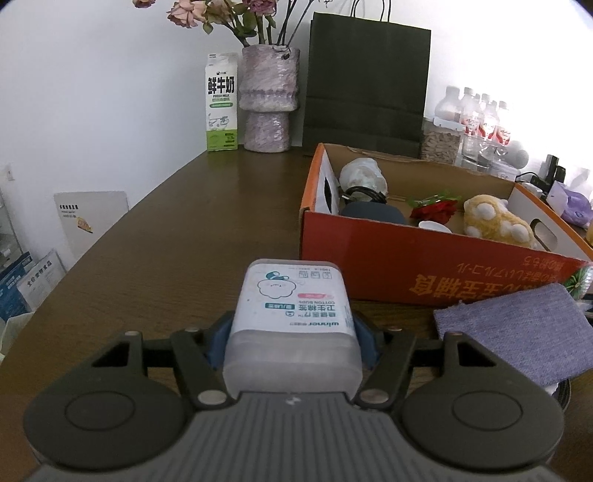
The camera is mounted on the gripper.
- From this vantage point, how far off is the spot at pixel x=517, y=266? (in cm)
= 17.1
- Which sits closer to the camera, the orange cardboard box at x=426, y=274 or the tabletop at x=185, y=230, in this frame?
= orange cardboard box
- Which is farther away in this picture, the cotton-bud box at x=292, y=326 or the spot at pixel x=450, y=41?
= spot at pixel x=450, y=41
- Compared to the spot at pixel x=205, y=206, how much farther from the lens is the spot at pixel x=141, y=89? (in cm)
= 25.6
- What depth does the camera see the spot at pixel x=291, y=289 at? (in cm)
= 14.0
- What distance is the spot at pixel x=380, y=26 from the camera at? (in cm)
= 41.8
